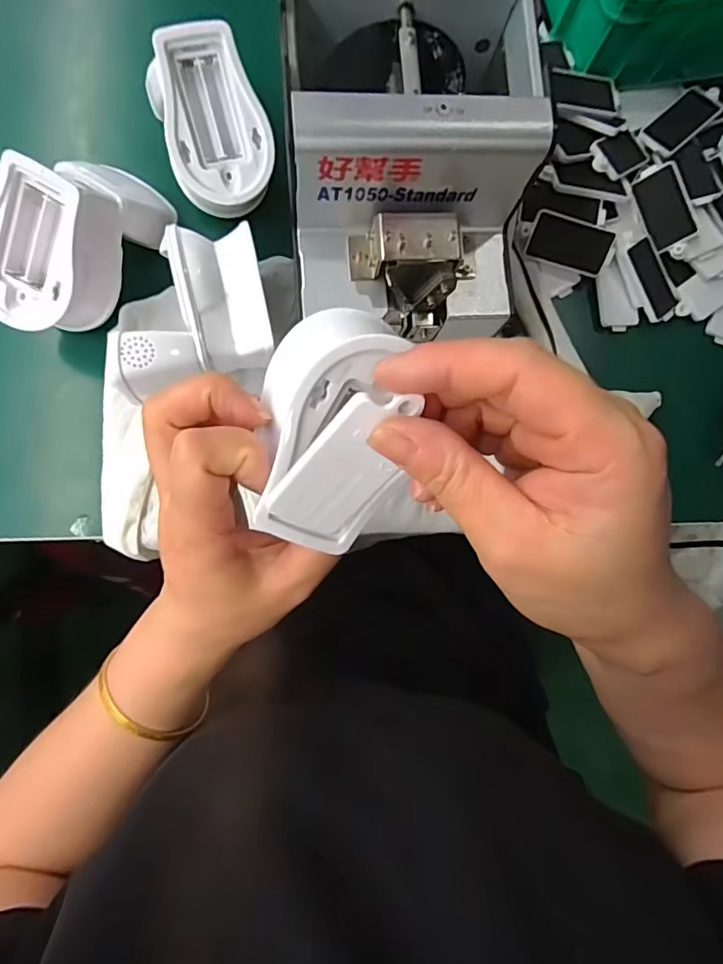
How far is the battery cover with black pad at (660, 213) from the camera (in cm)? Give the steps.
Edges: (651, 171), (676, 244)
Real size ~ 5.9 cm
Size in the image = sqrt((676 - 651)**2 + (244 - 171)**2) = 77 px
Focal length ~ 500 px
Depth = focal length * real size / size in the image = 500 * 5.9 / 77 = 38.3 cm
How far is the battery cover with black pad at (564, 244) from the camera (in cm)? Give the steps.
Edges: (531, 233), (607, 257)
Real size ~ 5.9 cm
Size in the image = sqrt((607 - 531)**2 + (257 - 233)**2) = 80 px
Depth = focal length * real size / size in the image = 500 * 5.9 / 80 = 36.9 cm
